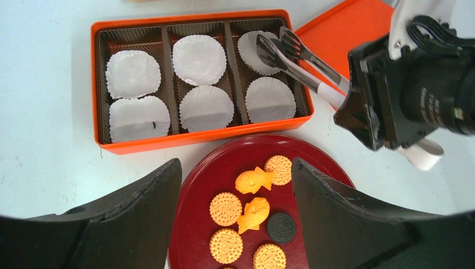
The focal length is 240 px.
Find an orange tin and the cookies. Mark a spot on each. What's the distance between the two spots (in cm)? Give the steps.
Orange tin: pixel (196, 139), depth ≈ 36.8 cm
Cookies: pixel (226, 209), depth ≈ 35.8 cm
Difference across the image ≈ 11.2 cm
Depth difference = 36.8 - 35.8 = 1.0 cm
Straight-line distance = √(difference across the image² + depth difference²) = √(11.2² + 1.0²) = 11.2 cm
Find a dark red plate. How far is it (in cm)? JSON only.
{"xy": [224, 168], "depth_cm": 38.4}
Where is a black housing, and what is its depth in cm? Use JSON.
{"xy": [437, 101], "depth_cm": 16.7}
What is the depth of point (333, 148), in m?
0.420
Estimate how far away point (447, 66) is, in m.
0.166
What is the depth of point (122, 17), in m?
0.435
